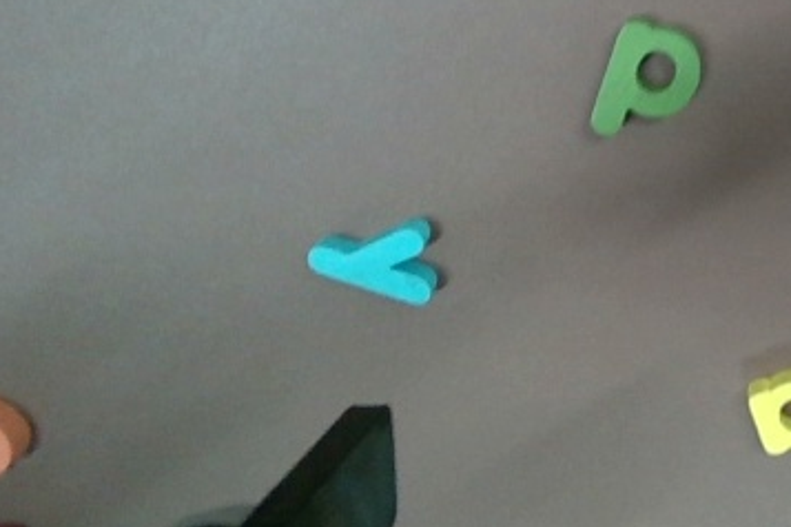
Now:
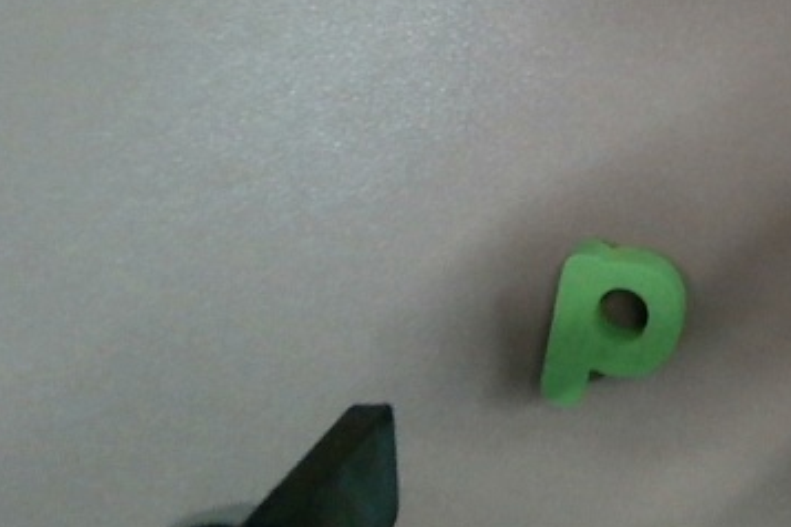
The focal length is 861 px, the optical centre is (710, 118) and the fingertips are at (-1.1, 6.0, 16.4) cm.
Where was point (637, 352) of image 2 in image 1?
[664, 100]
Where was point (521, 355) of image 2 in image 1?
[575, 98]
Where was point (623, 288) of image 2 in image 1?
[660, 51]
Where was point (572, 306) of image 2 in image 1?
[621, 63]
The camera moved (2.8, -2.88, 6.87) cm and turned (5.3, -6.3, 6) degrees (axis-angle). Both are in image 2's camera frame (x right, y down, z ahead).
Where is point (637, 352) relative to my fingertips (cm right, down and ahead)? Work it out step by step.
In image 1: (664, 100)
Lens distortion: small
With the camera's turn undone = (664, 100) rotated by (-5.3, 6.3, -6) degrees = (761, 180)
Shift in y = 180 - 352 = -172 px
Pixels from centre = 180 - 118 = 62 px
Depth = (focal length * move down - pixels from centre * move ahead) / shift = (861 * (-2.88) - 62 * 6.87) / (-172) = (-2479.68 - 425.94) / (-172) = -2905.62 / (-172) = 16.9 cm
Right of the camera = (x - centre x) * depth / focal length = (637 - 710) * 16.9 / 861 = -1.4 cm
Down from the camera = (y - centre y) * depth / focal length = (352 - 118) * 16.9 / 861 = 4.6 cm
Offset = (right, down, depth) - fingertips = (-1.4, 4.6, 16.9) - (-1.1, 6.0, 16.4) = (-0.3, -1.4, 0.5) cm
Between the fingers? maybe
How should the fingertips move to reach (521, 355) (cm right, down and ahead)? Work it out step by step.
In image 1: (575, 98)
Lens distortion: small
With the camera's turn undone = (575, 98) rotated by (-5.3, 6.3, -6) degrees = (673, 187)
Shift in y = 187 - 355 = -168 px
Pixels from centre = 187 - 118 = 69 px
Depth = (focal length * move down - pixels from centre * move ahead) / shift = (861 * (-2.88) - 69 * 6.87) / (-168) = (-2479.68 - 474.03) / (-168) = -2953.71 / (-168) = 17.6 cm
Right of the camera = (x - centre x) * depth / focal length = (521 - 710) * 17.6 / 861 = -3.9 cm
Down from the camera = (y - centre y) * depth / focal length = (355 - 118) * 17.6 / 861 = 4.8 cm
Offset = (right, down, depth) - fingertips = (-3.9, 4.8, 17.6) - (-1.1, 6.0, 16.4) = (-2.8, -1.2, 1.2) cm
Between the fingers? maybe
